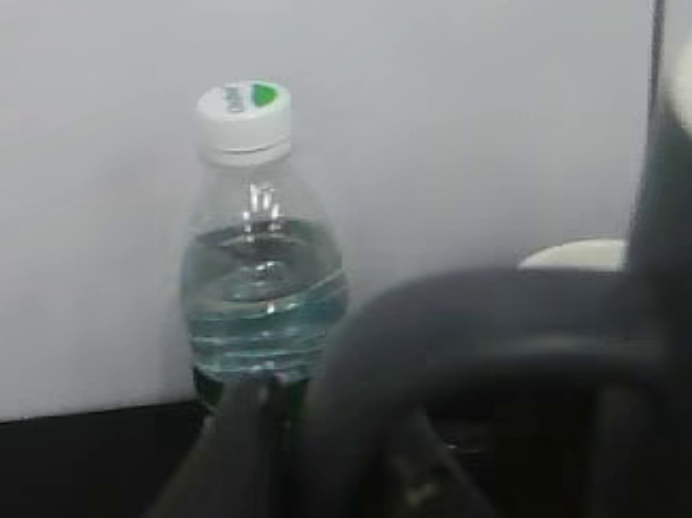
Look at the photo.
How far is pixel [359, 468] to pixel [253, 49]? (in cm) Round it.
Just about 32 cm.

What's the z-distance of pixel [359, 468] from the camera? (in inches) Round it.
Its depth is about 4 in.

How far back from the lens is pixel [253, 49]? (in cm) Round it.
Close to 39 cm.

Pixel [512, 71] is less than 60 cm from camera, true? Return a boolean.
True

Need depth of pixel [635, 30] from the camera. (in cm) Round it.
Maybe 41 cm.

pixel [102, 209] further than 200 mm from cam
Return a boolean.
True

